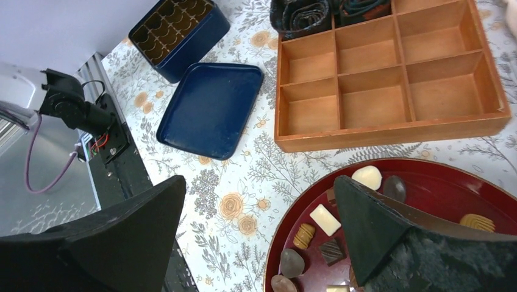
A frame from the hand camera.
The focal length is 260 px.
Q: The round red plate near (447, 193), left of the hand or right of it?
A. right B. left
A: A
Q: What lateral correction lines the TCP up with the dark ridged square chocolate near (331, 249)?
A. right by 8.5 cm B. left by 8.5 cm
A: A
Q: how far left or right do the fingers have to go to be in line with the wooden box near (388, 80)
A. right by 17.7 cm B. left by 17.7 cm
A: A
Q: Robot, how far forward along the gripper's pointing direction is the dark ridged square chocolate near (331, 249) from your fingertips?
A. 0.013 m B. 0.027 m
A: B
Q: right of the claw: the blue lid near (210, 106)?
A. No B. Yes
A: A
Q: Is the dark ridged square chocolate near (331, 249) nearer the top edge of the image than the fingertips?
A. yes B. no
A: B
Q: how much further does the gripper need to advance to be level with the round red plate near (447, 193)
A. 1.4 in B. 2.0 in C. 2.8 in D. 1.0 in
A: C
